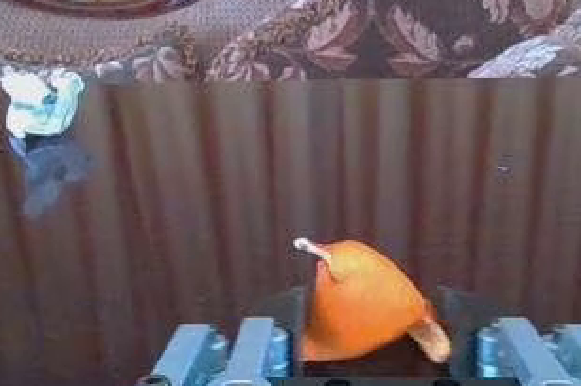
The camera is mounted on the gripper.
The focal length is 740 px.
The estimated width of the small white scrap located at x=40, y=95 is 0.035 metres.
